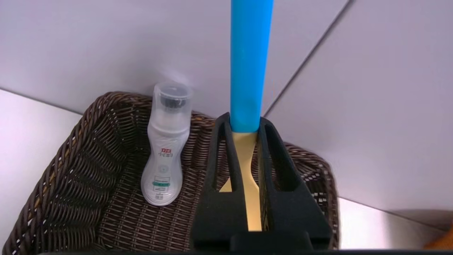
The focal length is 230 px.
Tell me the width of the bottle in the real world.

3.5 cm

